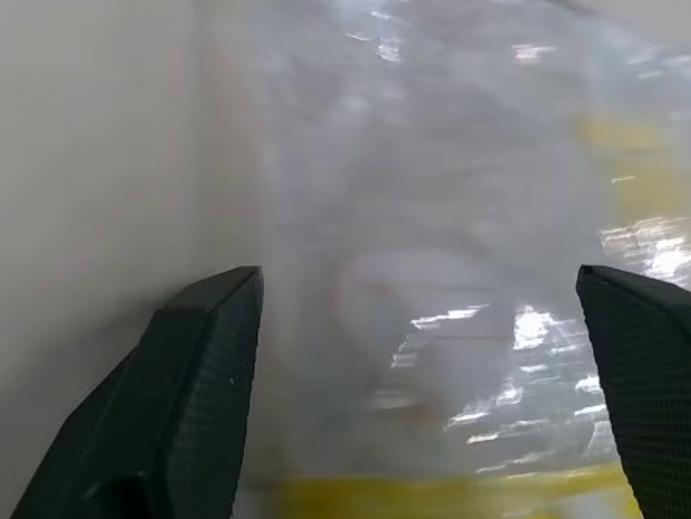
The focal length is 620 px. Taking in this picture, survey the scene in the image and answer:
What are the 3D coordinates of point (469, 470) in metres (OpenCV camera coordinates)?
(0.022, 0.037, 0.108)

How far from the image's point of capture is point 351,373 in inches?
4.19

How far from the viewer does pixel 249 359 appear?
97 millimetres

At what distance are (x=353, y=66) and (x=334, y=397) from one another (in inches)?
3.03

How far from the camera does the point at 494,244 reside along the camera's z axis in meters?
0.136

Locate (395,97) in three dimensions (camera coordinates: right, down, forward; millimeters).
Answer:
(12, -38, 143)

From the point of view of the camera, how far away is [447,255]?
0.127 meters

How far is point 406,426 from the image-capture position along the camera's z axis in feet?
0.350

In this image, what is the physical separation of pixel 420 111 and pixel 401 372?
66mm

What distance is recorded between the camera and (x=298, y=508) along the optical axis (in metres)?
0.091

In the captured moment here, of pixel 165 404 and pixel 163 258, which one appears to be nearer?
pixel 165 404

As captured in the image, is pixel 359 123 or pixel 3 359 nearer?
pixel 3 359

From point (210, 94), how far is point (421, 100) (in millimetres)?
53

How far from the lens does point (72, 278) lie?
0.294ft

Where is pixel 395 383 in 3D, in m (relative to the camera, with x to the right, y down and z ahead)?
(0.009, 0.022, 0.109)

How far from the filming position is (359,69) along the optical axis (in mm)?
141

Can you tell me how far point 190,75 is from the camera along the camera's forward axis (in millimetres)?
121

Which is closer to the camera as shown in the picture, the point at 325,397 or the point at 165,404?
the point at 165,404

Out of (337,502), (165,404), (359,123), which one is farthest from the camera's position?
(359,123)

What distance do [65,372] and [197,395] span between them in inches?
0.91

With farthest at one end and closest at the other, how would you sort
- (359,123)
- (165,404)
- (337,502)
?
1. (359,123)
2. (337,502)
3. (165,404)

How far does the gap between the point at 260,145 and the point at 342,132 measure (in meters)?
0.019

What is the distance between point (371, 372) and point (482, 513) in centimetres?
3.1
